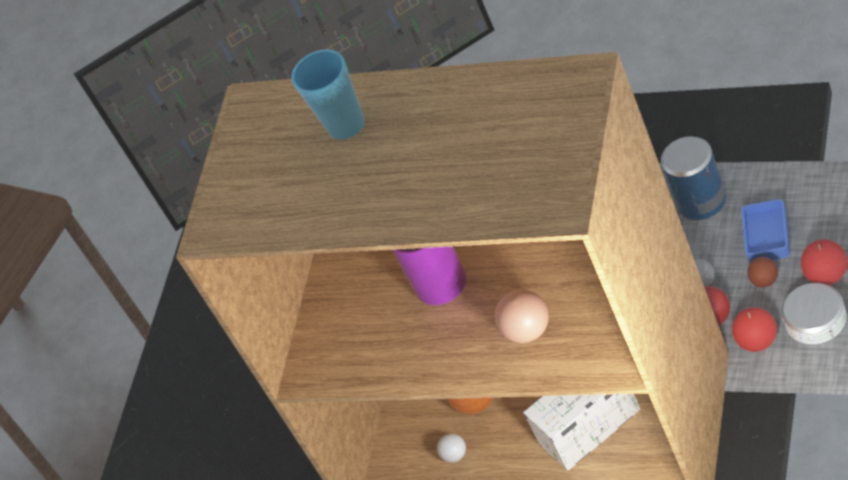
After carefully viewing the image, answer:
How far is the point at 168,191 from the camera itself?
325.7 centimetres

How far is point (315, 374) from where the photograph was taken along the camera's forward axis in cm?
281.3

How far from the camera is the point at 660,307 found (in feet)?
8.803

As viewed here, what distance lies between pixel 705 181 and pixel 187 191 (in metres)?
0.774

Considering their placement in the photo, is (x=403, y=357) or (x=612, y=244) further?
(x=403, y=357)

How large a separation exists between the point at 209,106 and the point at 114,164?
186.6cm

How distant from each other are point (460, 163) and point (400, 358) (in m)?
0.357

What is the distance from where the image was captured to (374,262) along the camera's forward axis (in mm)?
2900

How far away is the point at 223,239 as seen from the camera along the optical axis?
257.7 cm

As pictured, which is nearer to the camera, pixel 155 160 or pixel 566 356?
pixel 566 356

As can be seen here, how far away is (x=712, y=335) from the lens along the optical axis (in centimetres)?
293.3

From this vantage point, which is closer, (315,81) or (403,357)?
(315,81)

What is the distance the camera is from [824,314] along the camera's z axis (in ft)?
9.730

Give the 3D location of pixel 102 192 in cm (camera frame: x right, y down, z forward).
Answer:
(-73.3, -10.8, 497.2)

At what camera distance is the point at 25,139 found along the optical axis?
516.8cm

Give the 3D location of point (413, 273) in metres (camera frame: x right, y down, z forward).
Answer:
(-0.013, 0.043, 2.774)

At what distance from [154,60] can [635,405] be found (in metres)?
0.834
